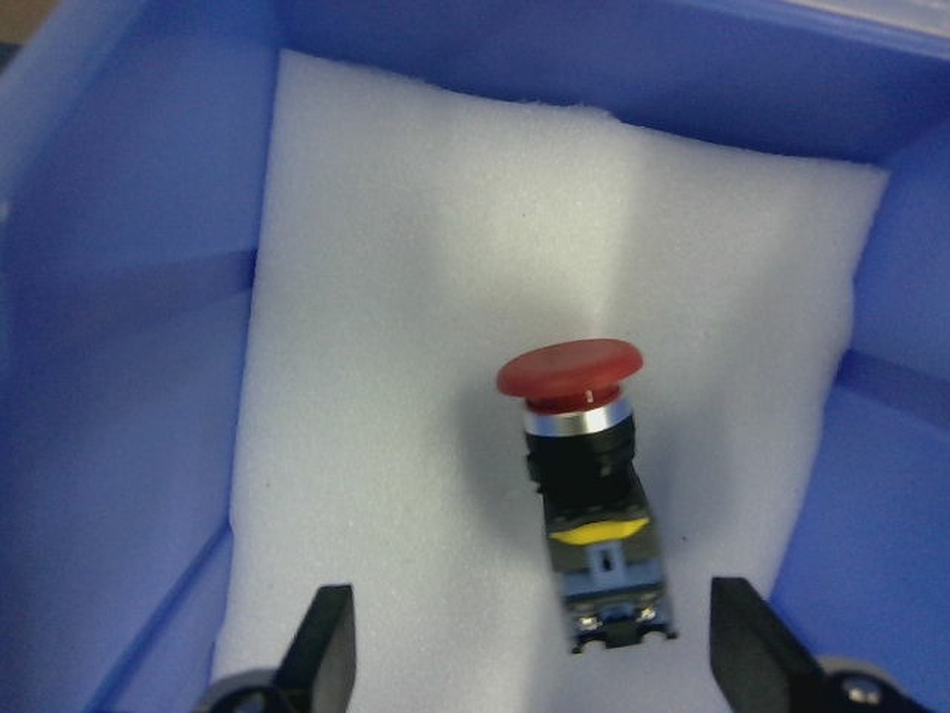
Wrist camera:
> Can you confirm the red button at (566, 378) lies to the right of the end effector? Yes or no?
yes
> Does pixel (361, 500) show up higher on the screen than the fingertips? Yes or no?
yes
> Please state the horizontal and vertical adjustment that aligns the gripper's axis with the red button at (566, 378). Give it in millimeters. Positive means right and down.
[10, -51]
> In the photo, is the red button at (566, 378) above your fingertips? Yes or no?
yes
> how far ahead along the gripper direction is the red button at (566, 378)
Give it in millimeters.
18
